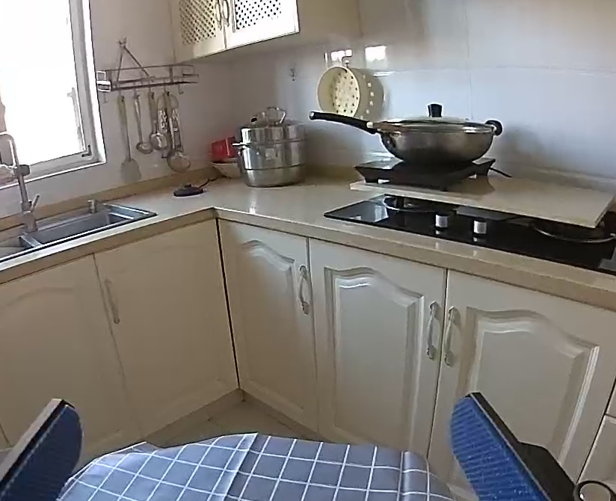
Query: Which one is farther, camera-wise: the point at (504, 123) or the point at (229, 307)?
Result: The point at (229, 307)
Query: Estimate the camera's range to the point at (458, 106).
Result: Around 4.6 feet
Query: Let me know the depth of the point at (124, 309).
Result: Around 4.2 feet
